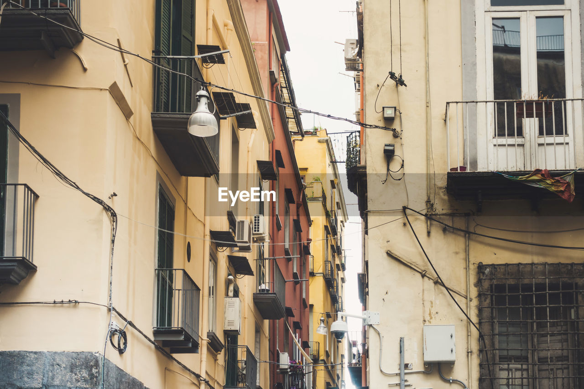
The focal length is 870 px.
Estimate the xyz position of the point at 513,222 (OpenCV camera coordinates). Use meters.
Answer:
(3.47, 0.44, 13.57)

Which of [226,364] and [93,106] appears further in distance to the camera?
[226,364]

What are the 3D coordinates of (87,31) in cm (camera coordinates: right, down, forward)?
(-271, -216, 1147)

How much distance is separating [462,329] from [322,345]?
27.7 m

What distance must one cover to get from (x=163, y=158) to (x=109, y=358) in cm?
438

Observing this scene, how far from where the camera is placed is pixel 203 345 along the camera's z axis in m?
16.0

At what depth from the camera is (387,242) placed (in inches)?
538

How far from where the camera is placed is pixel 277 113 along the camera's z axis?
2822 cm

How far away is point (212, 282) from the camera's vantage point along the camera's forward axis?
18.2 metres

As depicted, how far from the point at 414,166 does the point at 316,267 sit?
92.0 feet

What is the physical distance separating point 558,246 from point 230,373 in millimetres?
9137

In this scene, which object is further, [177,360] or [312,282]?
[312,282]

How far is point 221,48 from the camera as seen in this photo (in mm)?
19219

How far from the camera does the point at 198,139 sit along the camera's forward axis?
45.8ft

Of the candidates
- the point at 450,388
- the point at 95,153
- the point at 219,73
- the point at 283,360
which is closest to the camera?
the point at 95,153

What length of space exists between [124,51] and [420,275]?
5.63 m

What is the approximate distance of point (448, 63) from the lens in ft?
46.5

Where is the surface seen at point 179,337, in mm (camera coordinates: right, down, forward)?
(-1742, 2210, 13352)

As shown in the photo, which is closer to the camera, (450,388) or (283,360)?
(450,388)

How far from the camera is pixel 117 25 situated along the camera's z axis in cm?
1172

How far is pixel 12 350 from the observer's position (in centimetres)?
1010

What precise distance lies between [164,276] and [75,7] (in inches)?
179

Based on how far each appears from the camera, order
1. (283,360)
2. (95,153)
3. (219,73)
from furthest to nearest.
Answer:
(283,360)
(219,73)
(95,153)
